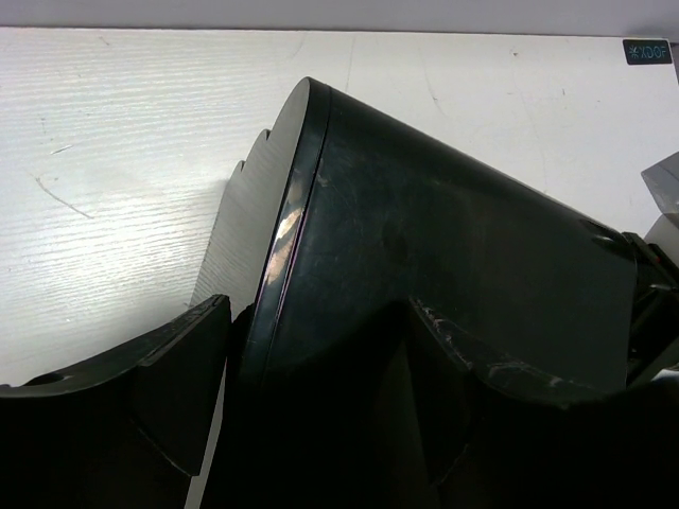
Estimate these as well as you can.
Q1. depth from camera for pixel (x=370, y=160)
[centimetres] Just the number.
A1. 14

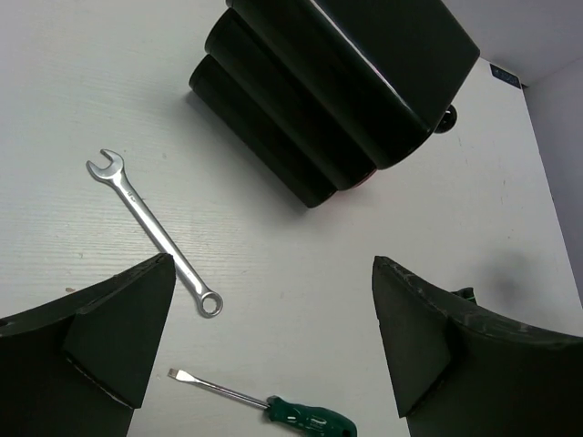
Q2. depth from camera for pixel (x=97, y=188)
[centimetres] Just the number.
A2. 33

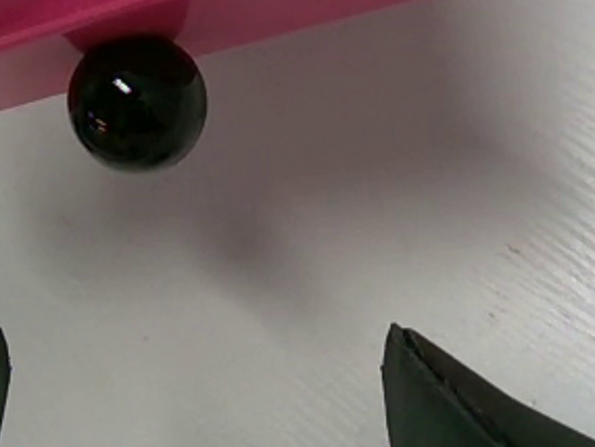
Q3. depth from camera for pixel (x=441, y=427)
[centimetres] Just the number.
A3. 11

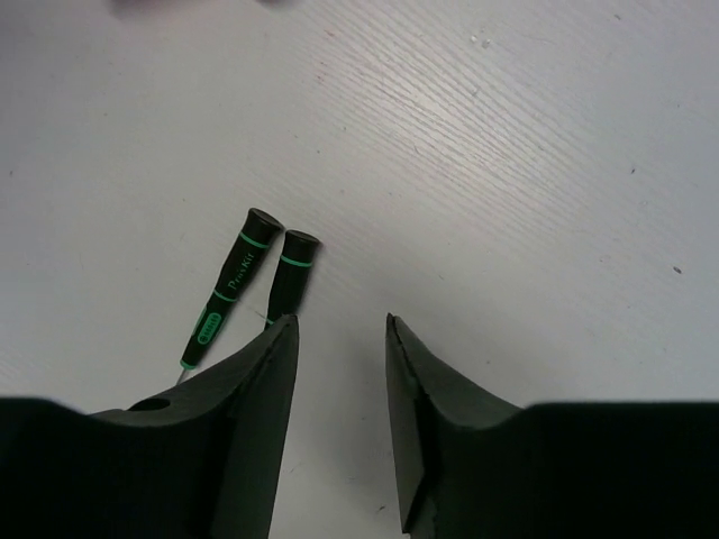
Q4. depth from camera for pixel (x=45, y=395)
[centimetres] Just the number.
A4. 27

